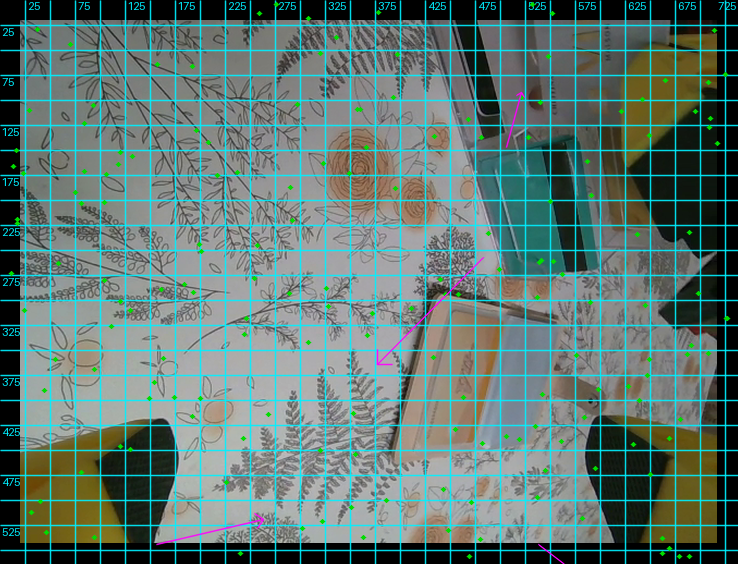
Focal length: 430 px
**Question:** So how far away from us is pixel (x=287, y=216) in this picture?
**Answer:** about 7.5 inches

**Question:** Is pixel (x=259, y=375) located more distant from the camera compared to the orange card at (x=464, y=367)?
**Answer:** no

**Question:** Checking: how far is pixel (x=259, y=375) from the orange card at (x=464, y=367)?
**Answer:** about 5.3 inches

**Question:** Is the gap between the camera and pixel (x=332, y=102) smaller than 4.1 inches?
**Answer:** no

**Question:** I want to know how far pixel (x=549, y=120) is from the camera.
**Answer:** about 8.8 inches

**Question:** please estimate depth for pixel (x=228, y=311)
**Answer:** about 7.1 inches

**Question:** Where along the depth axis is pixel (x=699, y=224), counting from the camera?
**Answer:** about 6.0 inches

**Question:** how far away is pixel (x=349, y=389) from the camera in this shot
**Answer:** about 9.0 inches

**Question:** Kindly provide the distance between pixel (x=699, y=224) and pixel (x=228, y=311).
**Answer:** about 7.3 inches

